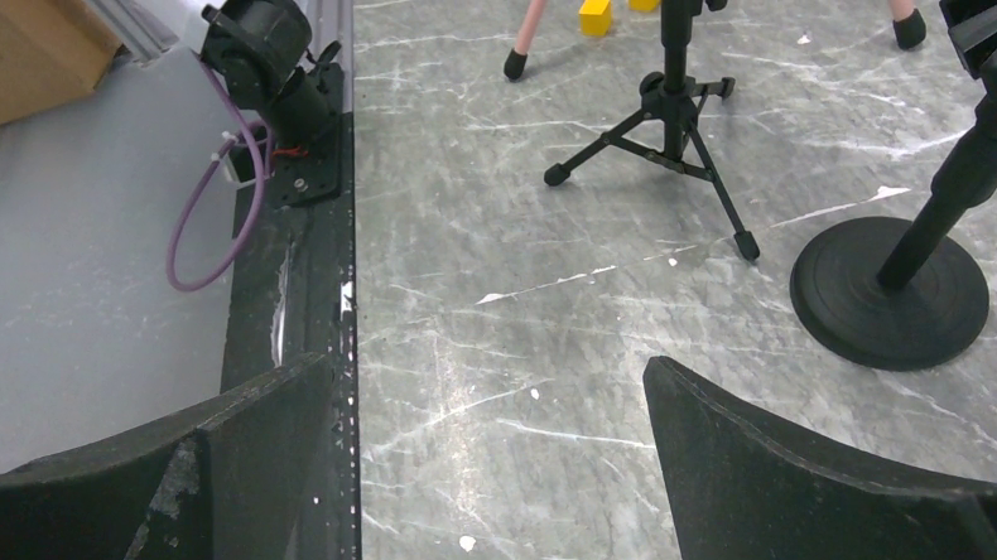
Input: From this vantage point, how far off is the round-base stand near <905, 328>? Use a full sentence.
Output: Looking through the camera, the round-base stand near <905, 328> is about 0.333 m away.
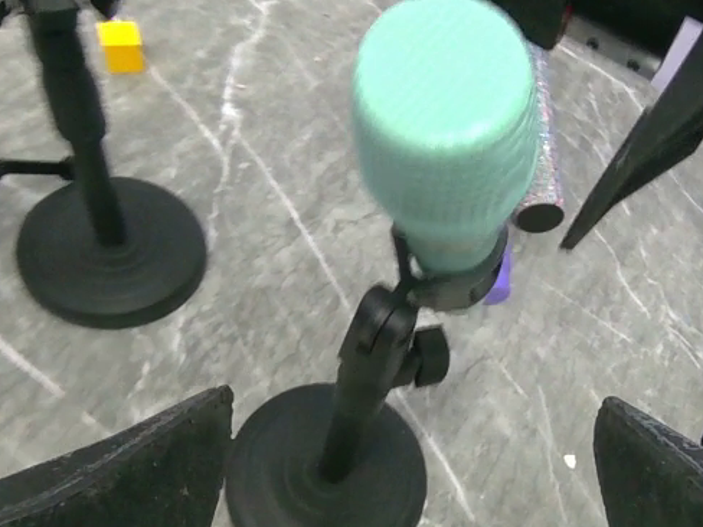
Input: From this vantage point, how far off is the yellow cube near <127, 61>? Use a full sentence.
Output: Looking through the camera, the yellow cube near <127, 61> is about 0.465 m away.
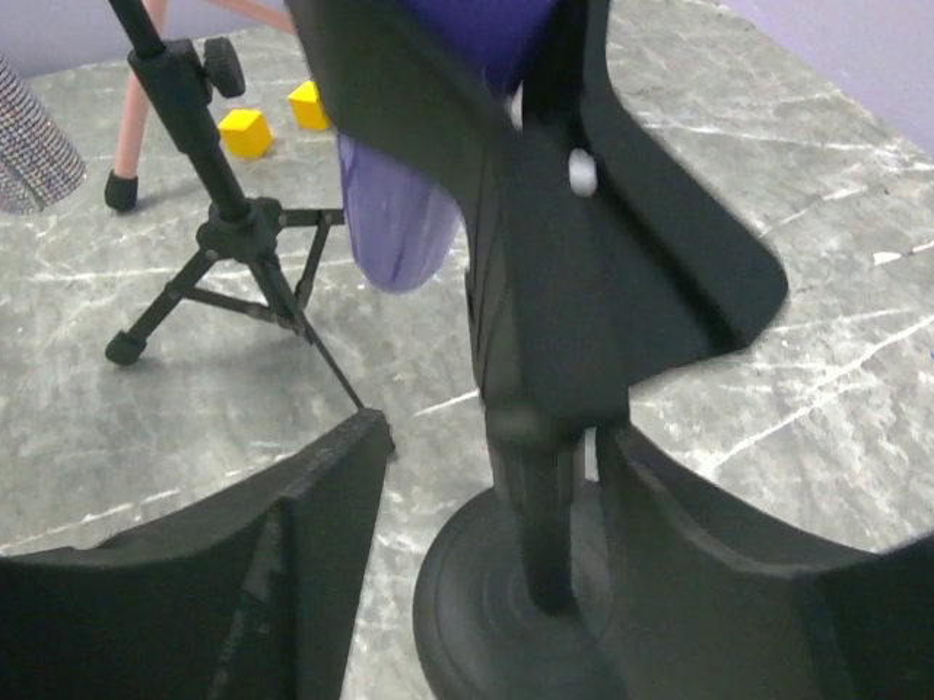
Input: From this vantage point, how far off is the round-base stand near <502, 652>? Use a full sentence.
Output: Looking through the camera, the round-base stand near <502, 652> is about 0.235 m away.
